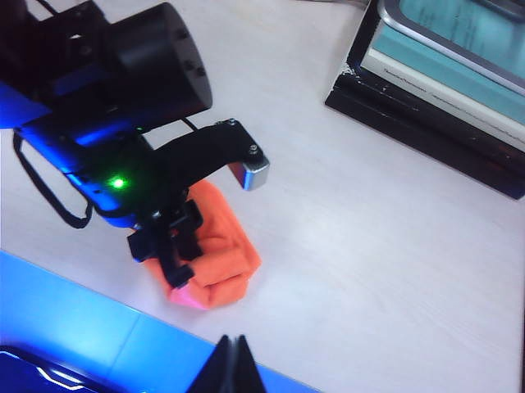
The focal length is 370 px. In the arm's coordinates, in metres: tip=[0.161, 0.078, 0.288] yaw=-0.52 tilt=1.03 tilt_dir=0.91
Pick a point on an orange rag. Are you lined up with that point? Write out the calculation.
Orange rag: pixel (225, 268)
Spot straight below the gripper: (191, 370)
Error right in the image ≈ 0.018 m
Error up in the image ≈ 0.079 m
Image right, in the arm's axes = (cos(yaw), sin(yaw)) = (cos(-0.52), sin(-0.52)) = (0.868, -0.497)
Image up, in the arm's axes = (-sin(yaw), cos(yaw)) = (0.497, 0.868)
Move = error right × image right + error up × image up = 0.018 × (0.868, -0.497) + 0.079 × (0.497, 0.868) = (0.055, 0.060) m
New position = tip + move = (0.161, 0.078) + (0.055, 0.060) = (0.216, 0.138) m
Distance to move = √(0.055² + 0.060²) = 0.081 m
Lined up (within 0.02 m)? 0.081 ≥ 0.02, so no
